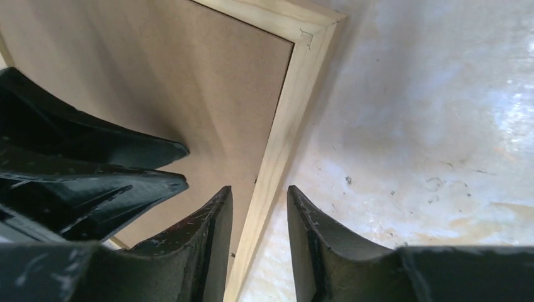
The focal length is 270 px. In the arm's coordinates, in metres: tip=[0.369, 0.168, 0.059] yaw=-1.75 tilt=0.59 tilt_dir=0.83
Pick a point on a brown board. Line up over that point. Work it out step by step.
Brown board: at (160, 65)
Going straight down, the gripper lands at: (286, 160)
Gap right in the picture ≈ -0.098 m
Gap up in the picture ≈ 0.046 m
Picture right, in the arm's axes = (cos(yaw), sin(yaw)) = (cos(-1.75), sin(-1.75)) = (-0.178, -0.984)
Picture up, in the arm's axes = (-sin(yaw), cos(yaw)) = (0.984, -0.178)
Move = gap right * picture right + gap up * picture up = -0.098 * (-0.178, -0.984) + 0.046 * (0.984, -0.178) = (0.063, 0.088) m
Goal = tip + move = (0.369, 0.168) + (0.063, 0.088) = (0.432, 0.256) m
Distance to move = sqrt(0.063^2 + 0.088^2) = 0.108 m
Lined up already (within 0.02 m)? 0.108 >= 0.02, so no
